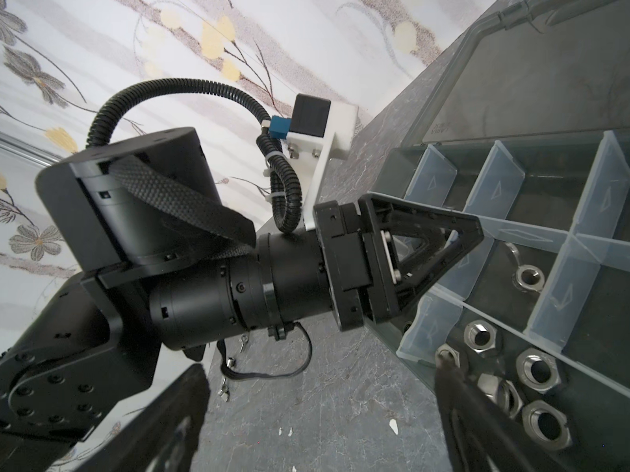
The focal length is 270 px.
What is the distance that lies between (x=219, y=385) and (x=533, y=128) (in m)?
0.766

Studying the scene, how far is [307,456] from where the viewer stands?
13.69 inches

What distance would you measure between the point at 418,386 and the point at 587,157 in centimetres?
22.2

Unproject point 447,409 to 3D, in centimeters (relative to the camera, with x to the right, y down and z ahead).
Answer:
(4.5, 5.4, 9.1)

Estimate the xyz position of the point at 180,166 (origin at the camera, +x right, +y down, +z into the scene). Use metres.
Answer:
(-0.066, -0.033, 0.133)

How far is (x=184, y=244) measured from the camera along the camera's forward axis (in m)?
0.140

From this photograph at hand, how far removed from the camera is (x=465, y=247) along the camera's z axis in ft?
0.526

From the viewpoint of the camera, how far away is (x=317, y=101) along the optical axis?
0.183m

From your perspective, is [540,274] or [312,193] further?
[540,274]

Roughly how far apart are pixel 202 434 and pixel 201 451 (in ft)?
0.117

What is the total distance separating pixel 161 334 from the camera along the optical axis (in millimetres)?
160

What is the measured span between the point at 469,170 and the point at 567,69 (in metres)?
0.115

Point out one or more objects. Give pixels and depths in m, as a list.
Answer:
- nuts (538,370): 0.184 m

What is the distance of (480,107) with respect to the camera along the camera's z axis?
12.10 inches

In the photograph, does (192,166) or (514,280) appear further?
(514,280)

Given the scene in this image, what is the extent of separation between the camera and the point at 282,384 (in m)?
0.452

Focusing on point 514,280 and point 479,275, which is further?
point 479,275

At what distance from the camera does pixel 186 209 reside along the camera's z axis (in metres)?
0.124
